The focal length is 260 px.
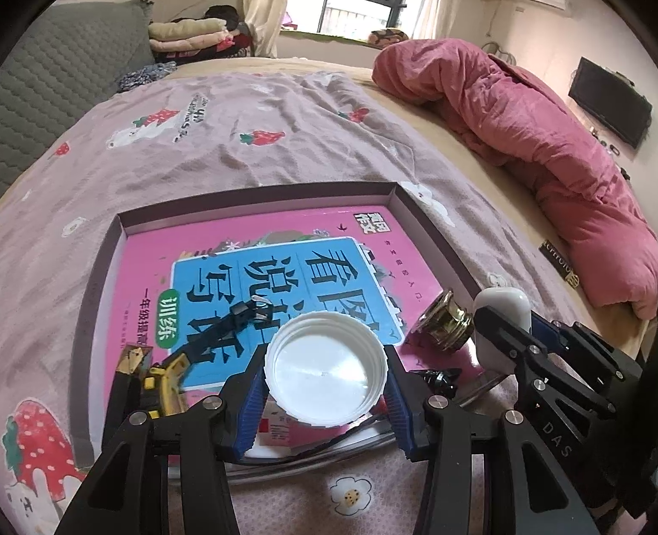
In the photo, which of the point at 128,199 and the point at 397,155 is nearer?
the point at 128,199

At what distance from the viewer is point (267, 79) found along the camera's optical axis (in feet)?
1.94

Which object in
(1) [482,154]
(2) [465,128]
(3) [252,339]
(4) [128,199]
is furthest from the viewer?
(2) [465,128]

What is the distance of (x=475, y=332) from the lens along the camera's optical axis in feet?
0.51

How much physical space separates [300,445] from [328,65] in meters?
1.60

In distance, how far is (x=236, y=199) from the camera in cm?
23.5

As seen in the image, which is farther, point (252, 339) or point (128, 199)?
point (128, 199)

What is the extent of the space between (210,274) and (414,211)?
20.4cm

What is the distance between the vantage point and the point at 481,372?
0.17 metres

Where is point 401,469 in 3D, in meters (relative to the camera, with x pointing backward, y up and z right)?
(-0.130, -0.131, 0.048)

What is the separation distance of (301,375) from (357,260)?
14.2cm

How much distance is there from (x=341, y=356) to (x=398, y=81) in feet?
3.19

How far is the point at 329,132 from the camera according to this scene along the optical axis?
42.3 cm

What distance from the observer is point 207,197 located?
8.81 inches

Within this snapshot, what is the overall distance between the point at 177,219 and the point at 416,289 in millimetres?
232

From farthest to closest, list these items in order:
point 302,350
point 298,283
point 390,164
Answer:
point 390,164 > point 298,283 > point 302,350

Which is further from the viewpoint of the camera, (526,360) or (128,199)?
(128,199)

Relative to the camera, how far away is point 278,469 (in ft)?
0.31

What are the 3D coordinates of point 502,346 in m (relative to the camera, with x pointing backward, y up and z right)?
(-0.123, -0.044, 0.100)

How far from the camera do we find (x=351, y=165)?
0.36 metres

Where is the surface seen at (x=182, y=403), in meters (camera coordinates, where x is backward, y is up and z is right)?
(-0.124, -0.080, -0.088)

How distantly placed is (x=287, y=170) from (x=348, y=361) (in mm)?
279

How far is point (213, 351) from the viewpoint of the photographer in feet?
0.51
